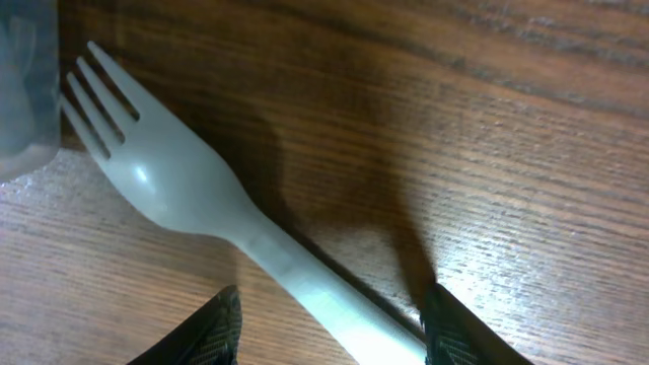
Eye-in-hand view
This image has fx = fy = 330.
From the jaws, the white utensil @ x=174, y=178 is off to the left as seen in the photo.
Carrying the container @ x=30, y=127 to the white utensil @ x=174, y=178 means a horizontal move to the right in the frame.
